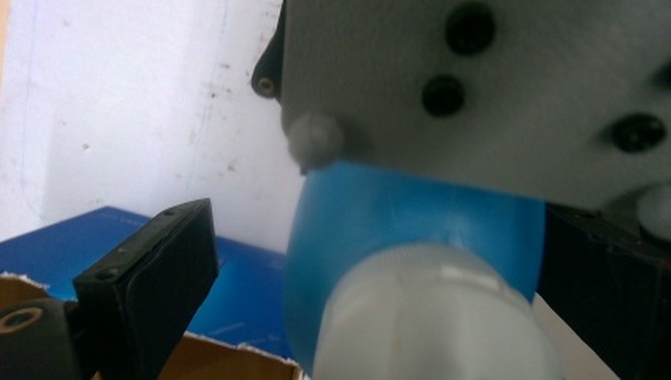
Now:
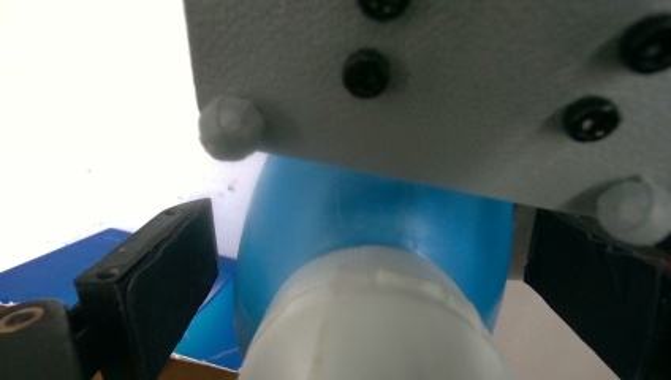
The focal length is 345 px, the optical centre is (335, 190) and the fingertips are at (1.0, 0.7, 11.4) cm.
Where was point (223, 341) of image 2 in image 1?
[224, 317]
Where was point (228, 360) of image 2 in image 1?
[230, 335]
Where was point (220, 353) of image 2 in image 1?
[220, 329]
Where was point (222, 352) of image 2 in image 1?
[221, 328]
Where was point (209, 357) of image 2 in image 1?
[209, 332]
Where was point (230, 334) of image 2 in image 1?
[230, 311]
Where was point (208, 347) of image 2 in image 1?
[207, 324]
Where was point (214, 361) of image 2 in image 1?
[214, 337]
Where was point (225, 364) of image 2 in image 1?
[227, 340]
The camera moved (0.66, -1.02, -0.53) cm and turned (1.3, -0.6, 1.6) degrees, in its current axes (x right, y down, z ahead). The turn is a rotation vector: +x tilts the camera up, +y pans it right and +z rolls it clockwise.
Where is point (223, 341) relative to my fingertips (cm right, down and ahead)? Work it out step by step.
In image 1: (224, 317)
Lens distortion: small, but the point shifts too little to triangulate reliably
Depth ~ 25.6 cm
Right of the camera = (x - centre x) * depth / focal length = (223 - 335) * 25.6 / 345 = -8.3 cm
Down from the camera = (y - centre y) * depth / focal length = (341 - 190) * 25.6 / 345 = 11.2 cm
Offset = (right, down, depth) - fingertips = (-8.3, 11.2, 25.6) - (1.0, 0.7, 11.4) = (-9.3, 10.5, 14.2) cm
Between the fingers? no
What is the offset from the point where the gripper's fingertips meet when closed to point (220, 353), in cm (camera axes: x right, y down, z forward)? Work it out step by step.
In image 1: (220, 329)
Lens distortion: small, but the point shifts too little to triangulate reliably
Depth ~ 24.2 cm
Right of the camera ~ -8.2 cm
Down from the camera ~ 11.6 cm
Offset = (right, down, depth) - fingertips = (-8.2, 11.6, 24.2) - (1.0, 0.7, 11.4) = (-9.2, 10.9, 12.8) cm
Between the fingers? no
